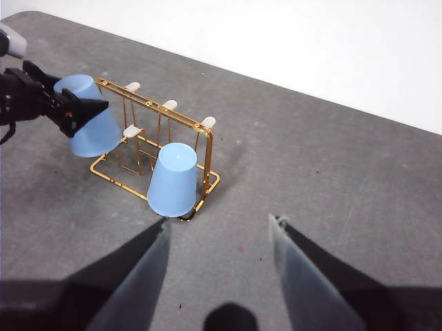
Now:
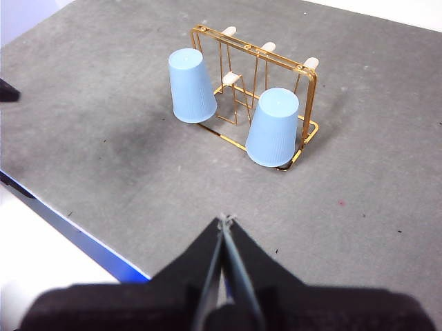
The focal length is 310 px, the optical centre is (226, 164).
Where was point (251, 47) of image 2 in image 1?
[153, 104]
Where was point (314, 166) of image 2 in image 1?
[215, 214]
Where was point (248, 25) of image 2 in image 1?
[149, 80]
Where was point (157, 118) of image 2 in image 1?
[48, 171]
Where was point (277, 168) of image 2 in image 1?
[180, 218]
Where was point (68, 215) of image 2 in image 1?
out of view
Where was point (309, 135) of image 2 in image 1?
[211, 185]
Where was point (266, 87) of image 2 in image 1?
[169, 139]
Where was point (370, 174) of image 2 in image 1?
[264, 219]
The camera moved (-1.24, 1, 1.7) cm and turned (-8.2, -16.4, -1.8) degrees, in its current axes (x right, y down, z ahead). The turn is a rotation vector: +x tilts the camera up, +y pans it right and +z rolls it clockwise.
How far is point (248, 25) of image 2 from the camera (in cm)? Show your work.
In image 1: (149, 80)
Lens distortion: small
Without the rotation = (149, 80) rotated by (8.2, 16.4, 1.8) degrees = (241, 32)
Parallax in x = 241 - 248 = -7 px, too small to triangulate
Estimated depth: about 78.3 cm
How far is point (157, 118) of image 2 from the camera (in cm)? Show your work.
In image 1: (48, 171)
Lens distortion: small
Without the rotation = (48, 171) rotated by (8.2, 16.4, 1.8) degrees = (152, 124)
Parallax in y = 124 - 118 = 6 px, too small to triangulate
Estimated depth: about 63.2 cm
